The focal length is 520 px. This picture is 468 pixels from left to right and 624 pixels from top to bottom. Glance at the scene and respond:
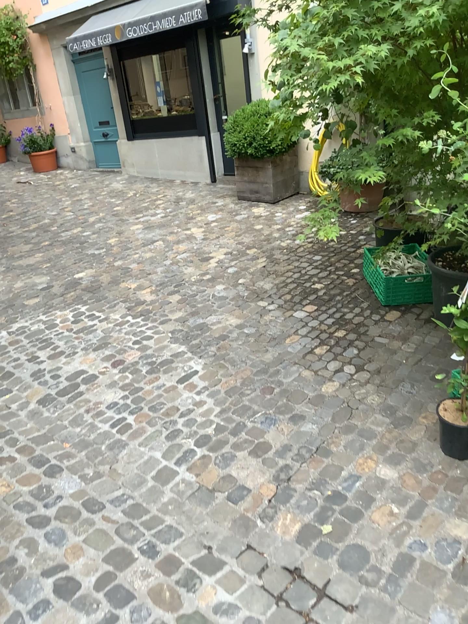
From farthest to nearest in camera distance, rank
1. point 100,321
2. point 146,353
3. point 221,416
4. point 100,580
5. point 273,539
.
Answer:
point 100,321 → point 146,353 → point 221,416 → point 273,539 → point 100,580

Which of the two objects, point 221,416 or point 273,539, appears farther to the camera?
point 221,416

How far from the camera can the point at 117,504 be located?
6.95ft

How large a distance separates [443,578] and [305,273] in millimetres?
2759

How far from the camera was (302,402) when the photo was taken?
2645mm

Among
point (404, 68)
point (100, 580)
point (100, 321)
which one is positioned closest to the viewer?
point (100, 580)

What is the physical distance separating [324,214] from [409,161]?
0.68 meters

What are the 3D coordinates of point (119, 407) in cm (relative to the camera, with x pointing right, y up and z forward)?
(-60, -54, 275)

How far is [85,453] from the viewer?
2.43m

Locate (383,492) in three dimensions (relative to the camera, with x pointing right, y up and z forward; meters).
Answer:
(0.59, -0.74, 2.06)

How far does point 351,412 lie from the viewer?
99.7 inches

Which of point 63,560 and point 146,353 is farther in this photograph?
point 146,353

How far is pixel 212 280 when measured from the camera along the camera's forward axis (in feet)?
14.0

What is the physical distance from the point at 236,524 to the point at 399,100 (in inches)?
76.7

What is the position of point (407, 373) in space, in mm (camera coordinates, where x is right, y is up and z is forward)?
(934, -363, 2789)

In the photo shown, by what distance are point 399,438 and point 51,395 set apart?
6.13 ft

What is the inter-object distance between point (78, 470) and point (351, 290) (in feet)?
7.70

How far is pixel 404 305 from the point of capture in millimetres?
3477

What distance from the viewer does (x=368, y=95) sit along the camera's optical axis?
2.36 m

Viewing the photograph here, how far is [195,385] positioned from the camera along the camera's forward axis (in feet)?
9.42

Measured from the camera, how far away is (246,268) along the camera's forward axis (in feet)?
14.6

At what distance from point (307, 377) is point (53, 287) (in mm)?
2577

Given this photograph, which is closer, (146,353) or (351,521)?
(351,521)
